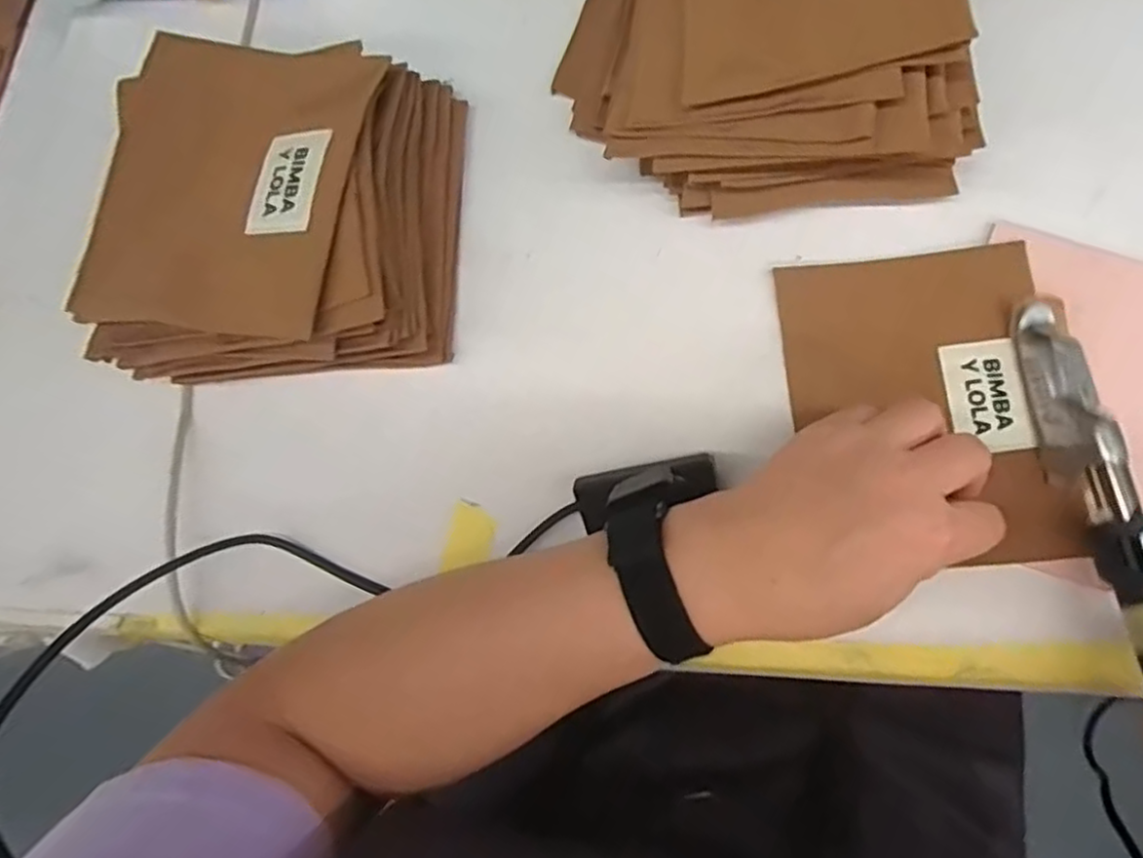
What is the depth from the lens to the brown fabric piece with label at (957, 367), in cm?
36.1
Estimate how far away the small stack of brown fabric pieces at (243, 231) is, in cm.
38.0
